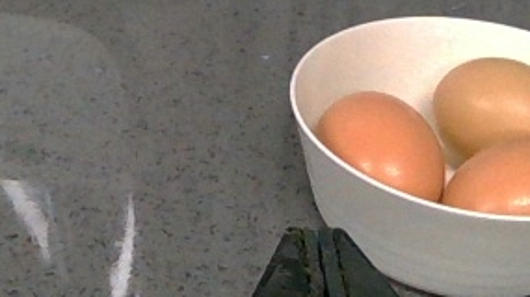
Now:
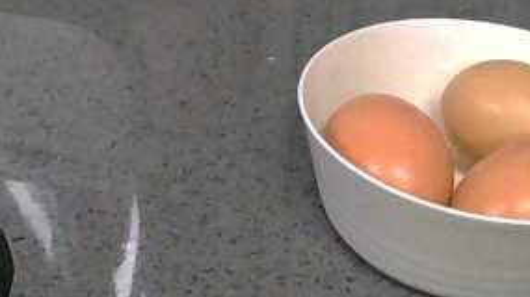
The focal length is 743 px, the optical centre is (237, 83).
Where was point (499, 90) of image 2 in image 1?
[490, 87]
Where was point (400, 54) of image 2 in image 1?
[393, 52]
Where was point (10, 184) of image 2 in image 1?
[4, 183]
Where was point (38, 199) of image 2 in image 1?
[32, 197]
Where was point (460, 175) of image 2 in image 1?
[451, 172]
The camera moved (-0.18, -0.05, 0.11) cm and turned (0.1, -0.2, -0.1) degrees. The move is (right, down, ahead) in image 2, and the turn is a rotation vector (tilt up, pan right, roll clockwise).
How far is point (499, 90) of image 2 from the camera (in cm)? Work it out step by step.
Match in image 1: (490, 87)
Lens distortion: small
Corrected for the turn = (490, 87) rotated by (-0.1, 0.2, 0.1) degrees = (493, 89)
Disparity in x = 493 - 499 = -6 px, too small to triangulate
Depth by eye ≈ 25.9 cm
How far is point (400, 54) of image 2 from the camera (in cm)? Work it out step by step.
Match in image 1: (393, 52)
Lens distortion: small
Corrected for the turn = (393, 52) rotated by (-0.1, 0.2, 0.1) degrees = (396, 54)
Disparity in x = 396 - 400 = -4 px, too small to triangulate
Depth by eye ≈ 28.6 cm
